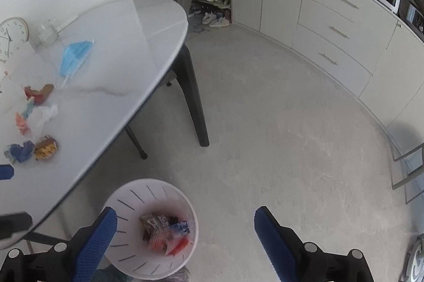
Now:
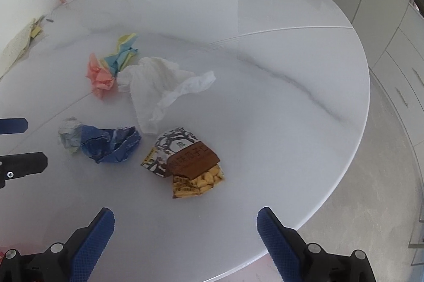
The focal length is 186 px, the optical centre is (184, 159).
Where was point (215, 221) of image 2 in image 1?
[55, 169]
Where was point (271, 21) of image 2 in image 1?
[105, 56]
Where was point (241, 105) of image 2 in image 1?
[71, 114]
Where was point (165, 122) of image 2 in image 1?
[43, 135]
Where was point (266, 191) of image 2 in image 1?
[75, 148]
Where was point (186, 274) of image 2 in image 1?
[46, 200]
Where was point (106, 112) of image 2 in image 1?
[25, 140]
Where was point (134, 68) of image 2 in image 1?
[30, 114]
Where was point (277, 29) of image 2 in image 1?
[106, 60]
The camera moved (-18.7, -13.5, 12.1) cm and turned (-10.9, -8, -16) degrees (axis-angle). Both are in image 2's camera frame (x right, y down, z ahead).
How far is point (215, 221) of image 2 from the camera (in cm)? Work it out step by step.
In image 1: (55, 169)
Lens distortion: too large to triangulate
Estimated depth ≈ 14.4 cm
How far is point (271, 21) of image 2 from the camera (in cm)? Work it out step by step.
In image 1: (105, 56)
Lens distortion: too large to triangulate
Estimated depth ≈ 20.1 cm
